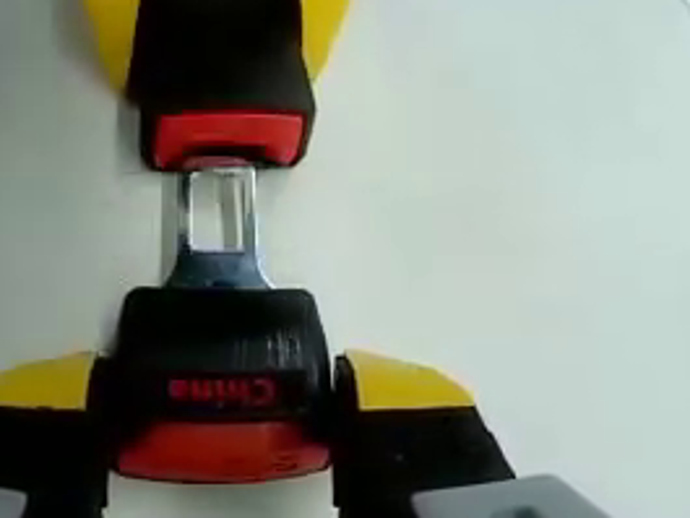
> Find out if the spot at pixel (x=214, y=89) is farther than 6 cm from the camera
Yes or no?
yes
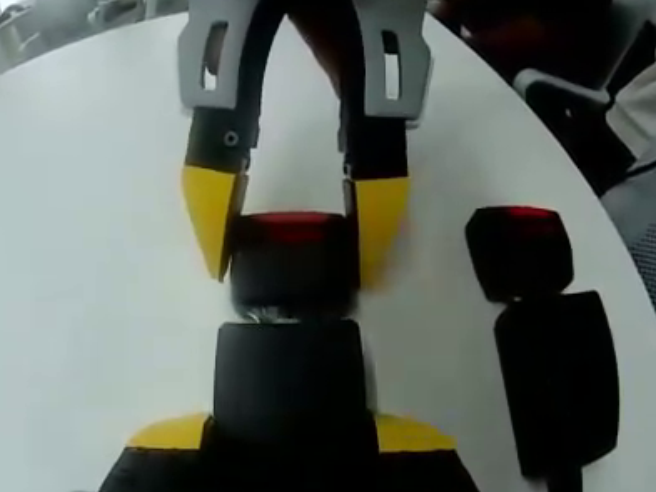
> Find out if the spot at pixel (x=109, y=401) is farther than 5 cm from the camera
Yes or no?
yes
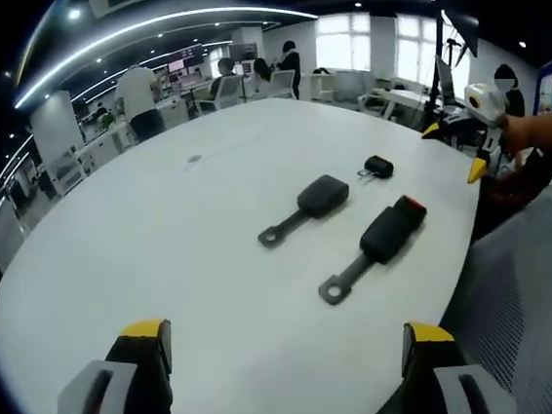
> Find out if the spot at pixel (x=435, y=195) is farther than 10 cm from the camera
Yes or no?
yes
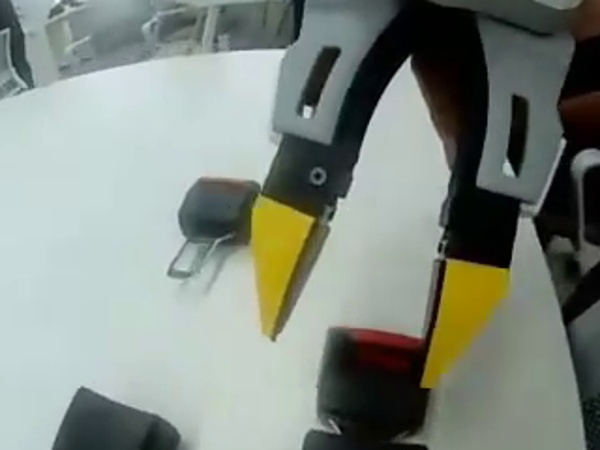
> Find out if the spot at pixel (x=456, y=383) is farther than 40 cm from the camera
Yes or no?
no
